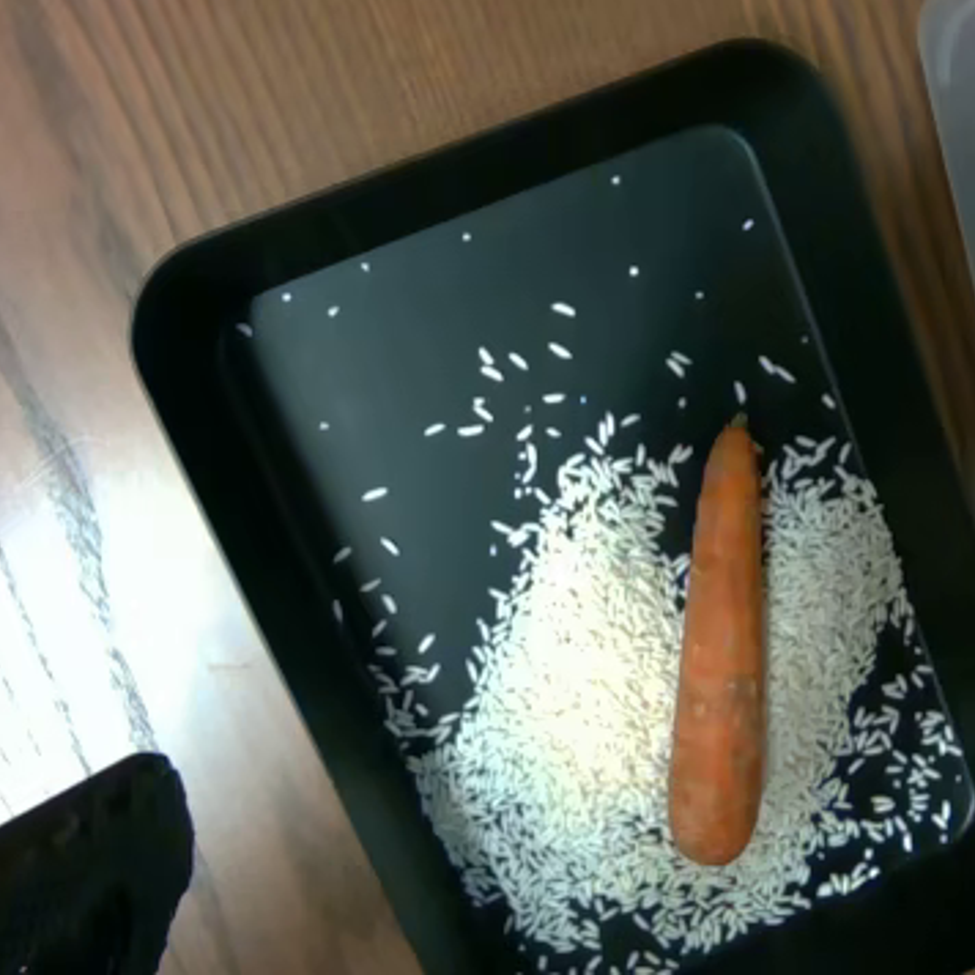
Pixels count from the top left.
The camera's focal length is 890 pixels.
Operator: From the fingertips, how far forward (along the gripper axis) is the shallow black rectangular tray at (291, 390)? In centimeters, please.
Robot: About 16.9 cm.
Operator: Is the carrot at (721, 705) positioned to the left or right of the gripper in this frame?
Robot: That's right.
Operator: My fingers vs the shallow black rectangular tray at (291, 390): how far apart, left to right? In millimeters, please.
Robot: Roughly 87 mm to the left for the shallow black rectangular tray at (291, 390).
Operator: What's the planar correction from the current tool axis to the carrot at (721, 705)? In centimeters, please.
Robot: Aligning the claw with the carrot at (721, 705) in the gripper's own frame takes 3.6 cm to the right and 9.7 cm down.
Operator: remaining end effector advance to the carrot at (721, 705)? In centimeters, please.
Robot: Estimated 13.1 cm.
